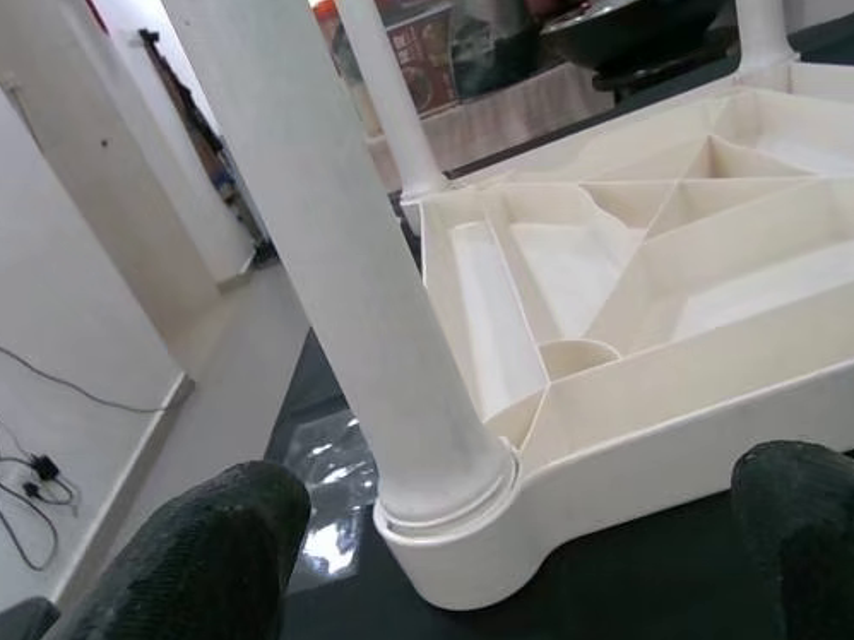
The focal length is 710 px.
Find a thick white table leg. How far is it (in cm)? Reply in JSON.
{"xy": [257, 53], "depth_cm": 17.7}
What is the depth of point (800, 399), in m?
0.234
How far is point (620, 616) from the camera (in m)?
0.246
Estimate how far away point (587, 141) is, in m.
0.562
